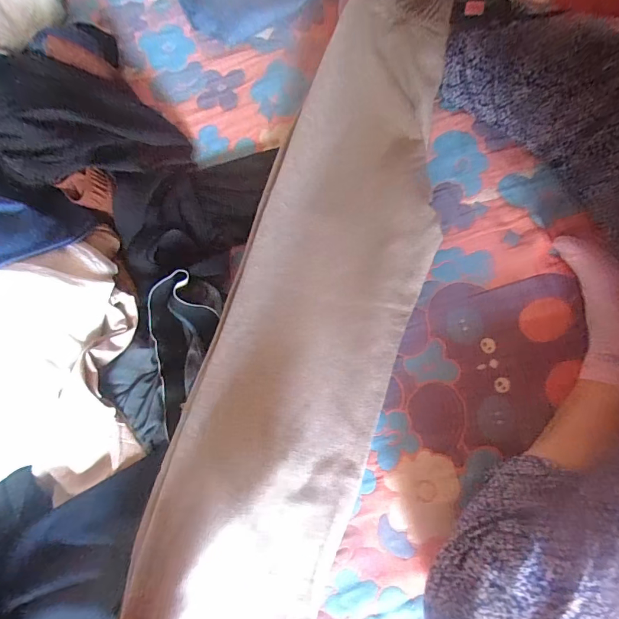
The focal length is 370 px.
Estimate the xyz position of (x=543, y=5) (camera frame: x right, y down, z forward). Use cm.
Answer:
(26.1, -33.6, 40.4)

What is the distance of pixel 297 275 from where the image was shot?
1.714 feet

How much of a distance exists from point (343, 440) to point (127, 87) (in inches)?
26.09

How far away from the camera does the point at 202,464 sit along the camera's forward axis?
16.72 inches

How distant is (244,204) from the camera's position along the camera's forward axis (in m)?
0.604

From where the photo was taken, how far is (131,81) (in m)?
0.675

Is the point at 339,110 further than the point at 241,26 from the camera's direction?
No

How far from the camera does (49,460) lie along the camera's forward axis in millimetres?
470

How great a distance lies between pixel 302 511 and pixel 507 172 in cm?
55.5

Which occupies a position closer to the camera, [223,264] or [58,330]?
[58,330]

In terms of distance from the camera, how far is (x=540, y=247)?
49.7 centimetres

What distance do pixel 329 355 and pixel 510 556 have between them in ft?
0.946

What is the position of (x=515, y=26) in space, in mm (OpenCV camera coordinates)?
(263, -358, 465)

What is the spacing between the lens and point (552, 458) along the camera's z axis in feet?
1.219

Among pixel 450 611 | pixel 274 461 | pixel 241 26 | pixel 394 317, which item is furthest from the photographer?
pixel 241 26

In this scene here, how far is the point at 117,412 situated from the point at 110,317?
0.122m

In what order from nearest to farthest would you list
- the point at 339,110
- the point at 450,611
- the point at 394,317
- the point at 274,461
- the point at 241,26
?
the point at 450,611, the point at 274,461, the point at 394,317, the point at 339,110, the point at 241,26

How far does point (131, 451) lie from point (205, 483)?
0.107 m

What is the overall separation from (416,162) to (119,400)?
0.505 m

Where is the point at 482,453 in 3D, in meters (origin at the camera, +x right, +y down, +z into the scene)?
(0.217, 0.181, 0.443)

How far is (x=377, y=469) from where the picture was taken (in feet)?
1.504

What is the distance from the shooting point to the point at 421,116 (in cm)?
55.0

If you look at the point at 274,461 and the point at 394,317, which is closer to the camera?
the point at 274,461
